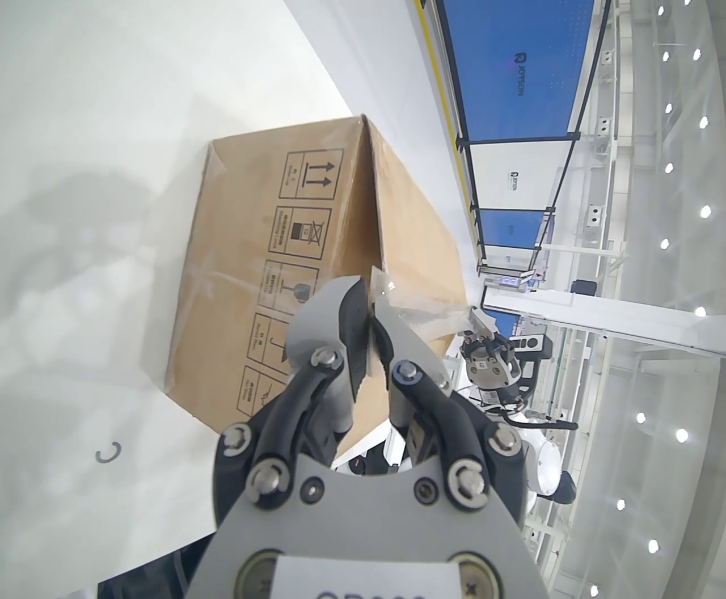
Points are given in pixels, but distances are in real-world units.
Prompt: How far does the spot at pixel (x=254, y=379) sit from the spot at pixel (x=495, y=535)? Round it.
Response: Roughly 17 cm.

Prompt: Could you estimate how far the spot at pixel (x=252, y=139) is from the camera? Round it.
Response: Roughly 21 cm.

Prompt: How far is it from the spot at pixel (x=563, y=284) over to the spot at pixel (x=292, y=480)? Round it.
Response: Roughly 647 cm.

